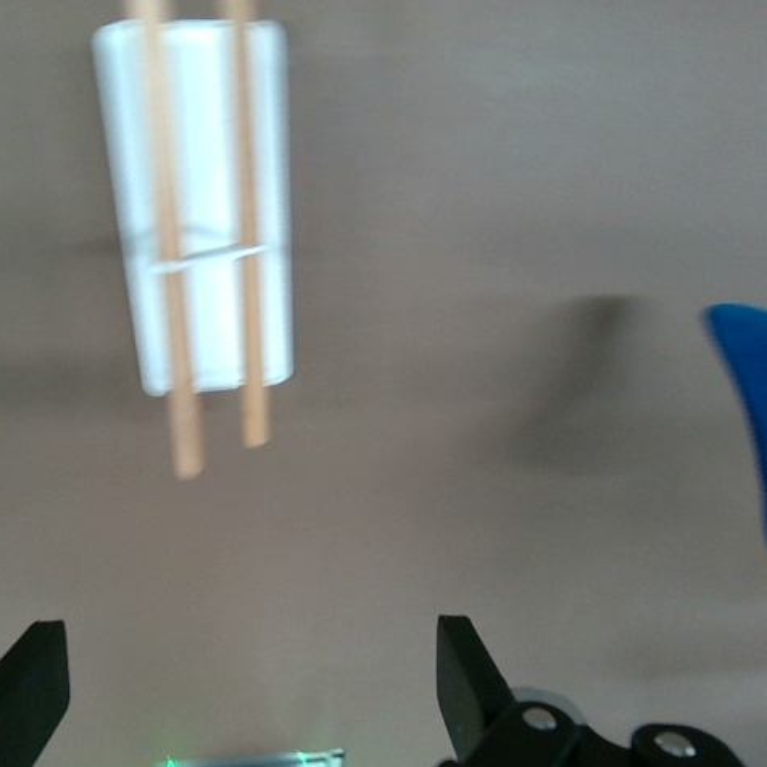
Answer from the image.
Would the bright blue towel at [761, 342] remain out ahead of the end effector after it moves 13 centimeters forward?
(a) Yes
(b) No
(a)

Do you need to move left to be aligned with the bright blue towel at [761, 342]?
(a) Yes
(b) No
(b)

